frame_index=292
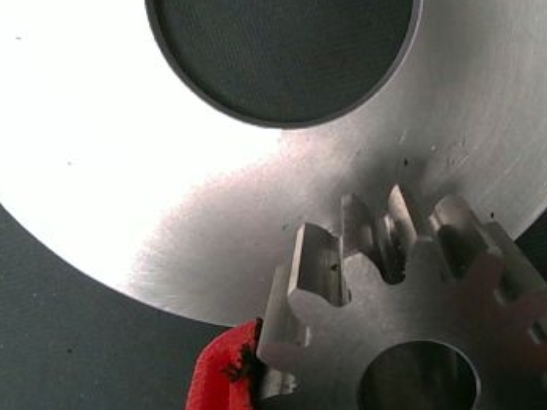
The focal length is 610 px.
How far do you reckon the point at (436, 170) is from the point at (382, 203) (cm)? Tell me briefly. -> I'd say 1.3 cm.
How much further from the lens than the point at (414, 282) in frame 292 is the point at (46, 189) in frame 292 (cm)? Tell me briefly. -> by 5.0 cm
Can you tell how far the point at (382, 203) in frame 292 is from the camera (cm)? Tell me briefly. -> The camera is 12.2 cm from the point at (382, 203) in frame 292.
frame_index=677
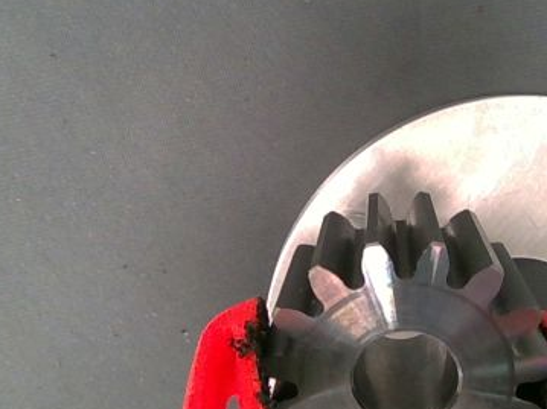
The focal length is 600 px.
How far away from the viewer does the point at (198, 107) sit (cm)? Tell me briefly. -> The camera is 15.6 cm from the point at (198, 107).
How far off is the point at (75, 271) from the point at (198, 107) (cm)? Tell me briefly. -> About 5.6 cm.
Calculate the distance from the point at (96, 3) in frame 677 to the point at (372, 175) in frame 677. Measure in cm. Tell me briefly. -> I'd say 8.1 cm.
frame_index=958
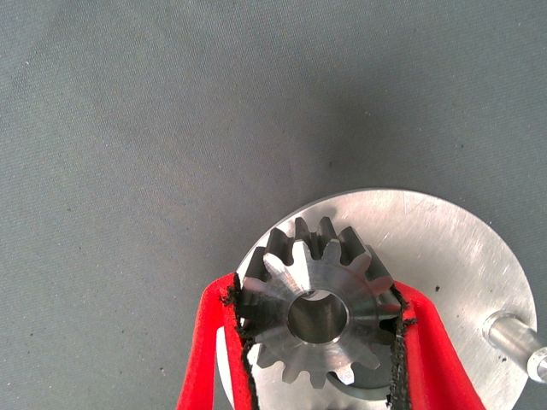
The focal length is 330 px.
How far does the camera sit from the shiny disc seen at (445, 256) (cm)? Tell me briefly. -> Depth: 13.3 cm.
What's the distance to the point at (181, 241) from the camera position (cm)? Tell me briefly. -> That's 13.6 cm.
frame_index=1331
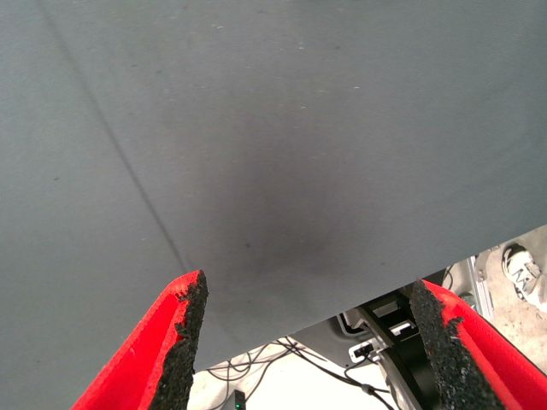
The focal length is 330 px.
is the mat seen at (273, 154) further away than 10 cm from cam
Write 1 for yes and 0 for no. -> 1
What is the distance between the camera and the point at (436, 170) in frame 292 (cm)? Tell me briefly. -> 12.0 cm.
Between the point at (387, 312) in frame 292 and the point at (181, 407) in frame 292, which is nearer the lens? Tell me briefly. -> The point at (387, 312) in frame 292, it seems.
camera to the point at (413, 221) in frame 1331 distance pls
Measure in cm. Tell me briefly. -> 25.7 cm from the camera.
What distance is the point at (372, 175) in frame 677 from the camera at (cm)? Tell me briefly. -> Somewhere near 14.5 cm.
